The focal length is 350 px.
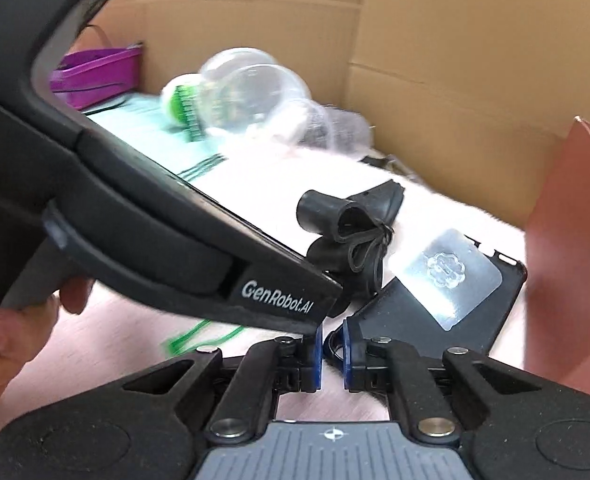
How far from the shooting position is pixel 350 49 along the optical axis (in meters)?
0.424

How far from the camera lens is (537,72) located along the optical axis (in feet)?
0.987

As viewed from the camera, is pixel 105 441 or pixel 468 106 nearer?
pixel 105 441

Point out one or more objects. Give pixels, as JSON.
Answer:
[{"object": "phone case", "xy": [424, 316]}, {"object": "green rubber band", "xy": [201, 336]}]

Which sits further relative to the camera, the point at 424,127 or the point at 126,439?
the point at 424,127

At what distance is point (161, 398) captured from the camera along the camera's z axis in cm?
6.4

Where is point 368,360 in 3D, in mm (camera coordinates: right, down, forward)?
(21, 35, 97)

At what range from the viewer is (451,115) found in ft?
1.251

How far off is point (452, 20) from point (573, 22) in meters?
0.147

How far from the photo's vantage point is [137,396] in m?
0.064

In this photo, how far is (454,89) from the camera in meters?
0.364

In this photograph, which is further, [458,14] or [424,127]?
[424,127]

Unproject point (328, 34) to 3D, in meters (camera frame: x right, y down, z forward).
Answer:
(0.039, -0.282, 0.429)

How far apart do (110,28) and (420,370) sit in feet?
2.785

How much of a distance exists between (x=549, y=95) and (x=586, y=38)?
8.9cm

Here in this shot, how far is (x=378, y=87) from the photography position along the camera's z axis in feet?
1.345

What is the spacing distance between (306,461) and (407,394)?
30mm

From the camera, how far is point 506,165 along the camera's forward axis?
37.4 cm
